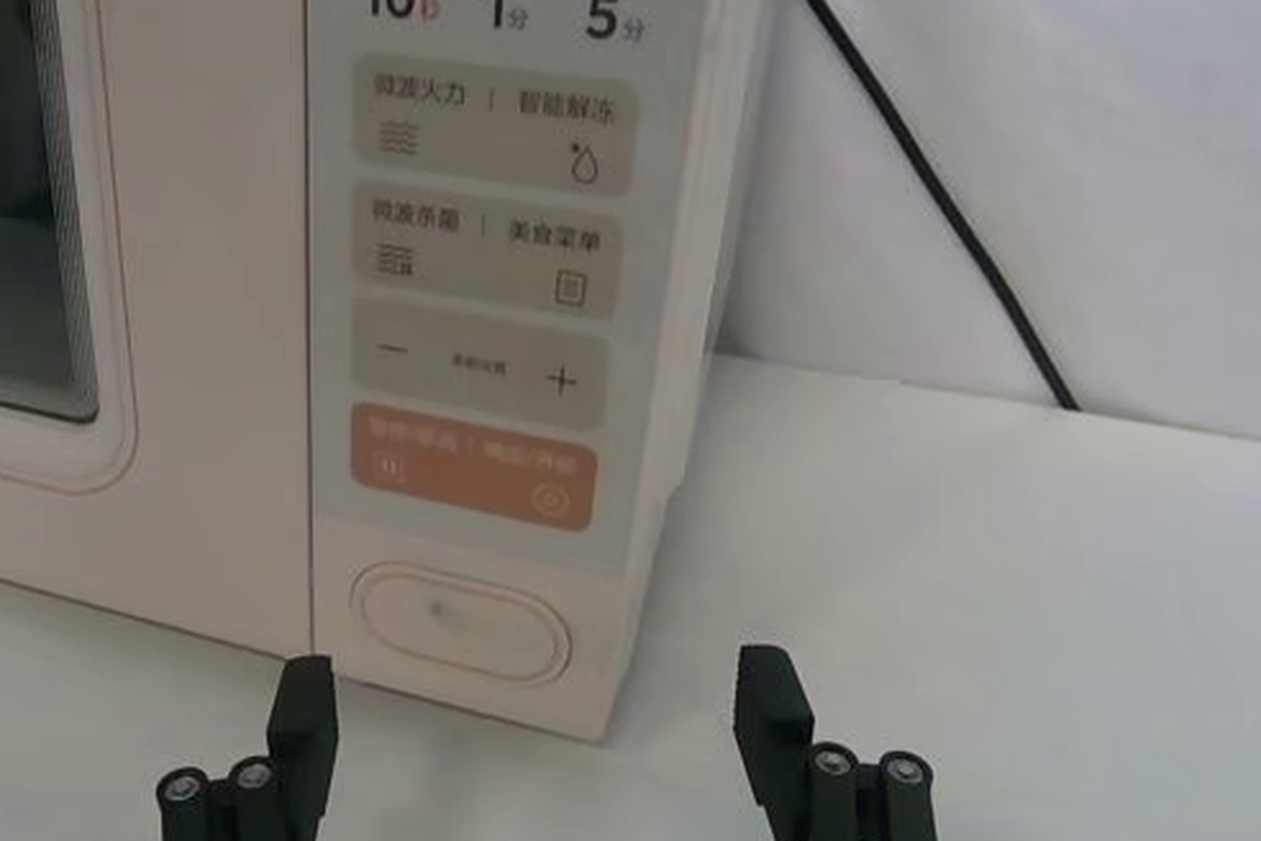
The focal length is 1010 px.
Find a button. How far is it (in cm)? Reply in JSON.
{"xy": [429, 616], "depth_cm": 25.3}
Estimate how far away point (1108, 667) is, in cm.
30.9
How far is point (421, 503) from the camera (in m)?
0.239
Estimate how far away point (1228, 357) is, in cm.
43.4
